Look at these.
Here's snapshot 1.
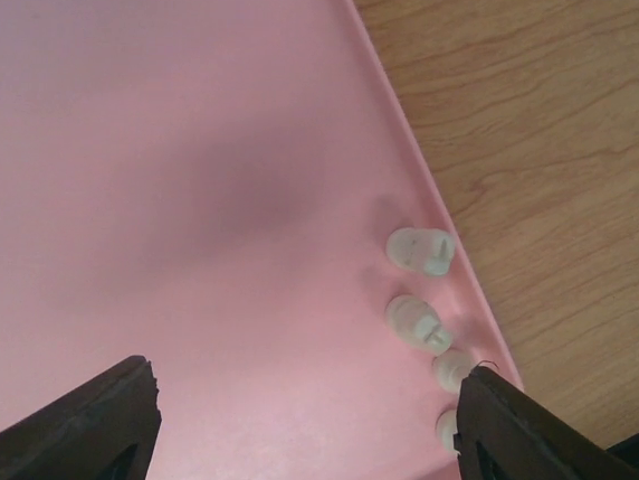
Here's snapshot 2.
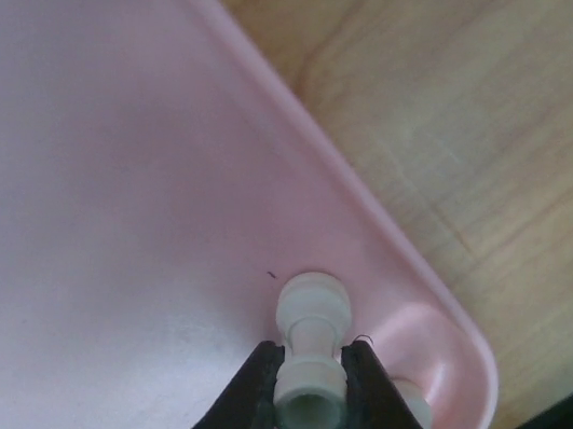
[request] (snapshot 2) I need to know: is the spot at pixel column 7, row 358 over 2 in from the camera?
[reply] yes
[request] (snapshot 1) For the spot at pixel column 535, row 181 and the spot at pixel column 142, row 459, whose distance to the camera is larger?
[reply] spot at pixel column 535, row 181
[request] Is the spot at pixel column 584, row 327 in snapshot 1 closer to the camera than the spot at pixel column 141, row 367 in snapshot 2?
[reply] no
